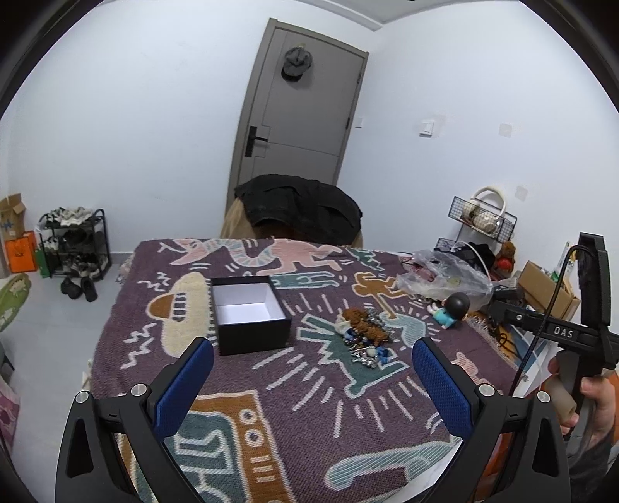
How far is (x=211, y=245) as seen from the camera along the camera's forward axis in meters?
0.561

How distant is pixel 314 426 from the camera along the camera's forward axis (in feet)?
0.799

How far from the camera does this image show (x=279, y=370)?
31.1cm

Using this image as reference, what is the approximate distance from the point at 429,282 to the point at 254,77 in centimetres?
171.1

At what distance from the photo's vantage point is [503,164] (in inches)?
27.29

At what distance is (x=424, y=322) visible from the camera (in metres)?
0.494

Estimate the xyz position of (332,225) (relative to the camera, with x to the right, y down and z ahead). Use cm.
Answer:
(7.6, -15.8, 85.8)

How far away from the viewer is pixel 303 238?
0.881m

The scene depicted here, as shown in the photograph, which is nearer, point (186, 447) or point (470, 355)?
point (186, 447)

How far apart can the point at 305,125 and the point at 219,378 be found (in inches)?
71.99

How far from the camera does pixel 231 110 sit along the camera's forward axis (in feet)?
4.428

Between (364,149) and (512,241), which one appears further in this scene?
(364,149)

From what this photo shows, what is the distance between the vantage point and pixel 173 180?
1436mm

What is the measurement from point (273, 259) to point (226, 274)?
14.2 centimetres

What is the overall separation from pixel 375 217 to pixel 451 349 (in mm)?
1236

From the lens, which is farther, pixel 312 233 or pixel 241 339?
pixel 312 233

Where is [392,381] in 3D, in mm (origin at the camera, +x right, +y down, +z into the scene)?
(125, 174, 324)

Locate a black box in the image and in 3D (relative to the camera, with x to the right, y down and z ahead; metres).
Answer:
[250,313], at (-0.107, 0.078, 0.399)
